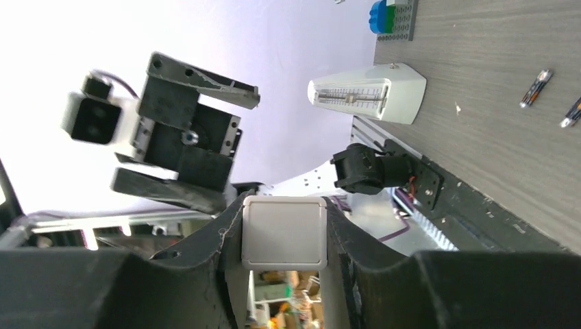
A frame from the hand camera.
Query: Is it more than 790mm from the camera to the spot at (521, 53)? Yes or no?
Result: No.
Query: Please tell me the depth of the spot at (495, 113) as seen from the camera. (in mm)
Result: 386mm.
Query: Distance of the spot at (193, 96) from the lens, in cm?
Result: 28.3cm.
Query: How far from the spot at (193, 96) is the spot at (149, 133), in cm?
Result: 5.8cm.
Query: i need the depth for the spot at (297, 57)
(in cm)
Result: 75.5cm.
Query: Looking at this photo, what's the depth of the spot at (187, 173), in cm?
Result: 29.3cm.
